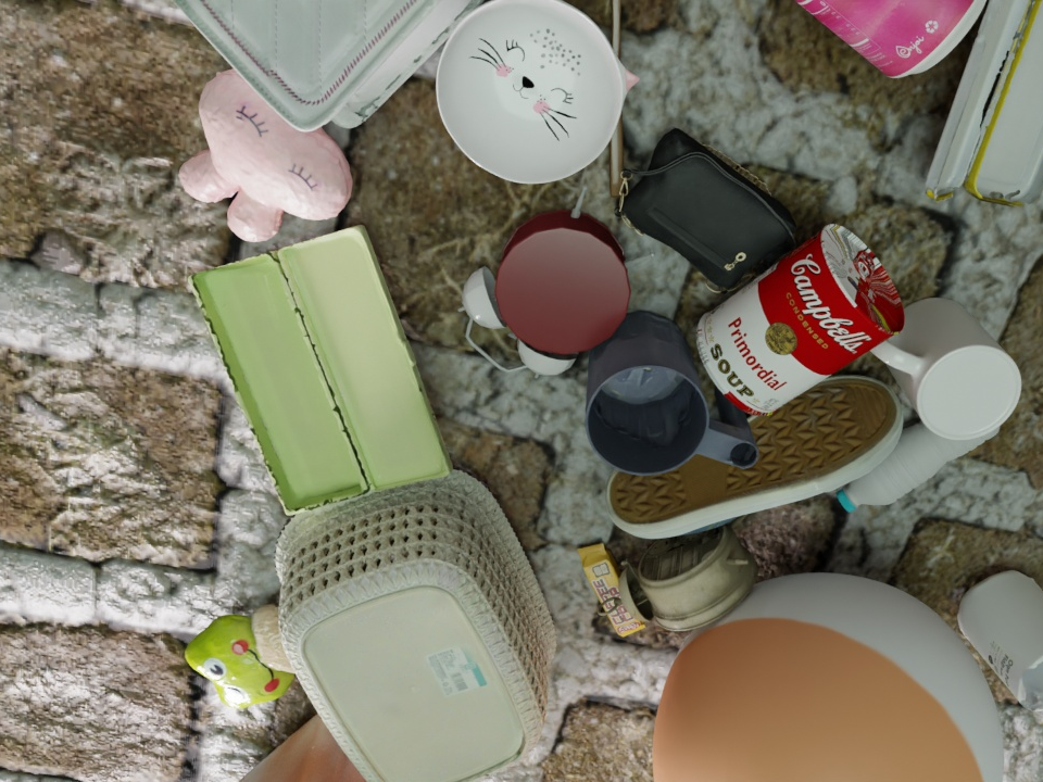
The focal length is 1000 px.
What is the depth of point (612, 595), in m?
0.830
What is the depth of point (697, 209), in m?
0.656
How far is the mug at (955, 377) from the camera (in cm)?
72.3
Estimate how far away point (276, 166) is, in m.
0.621
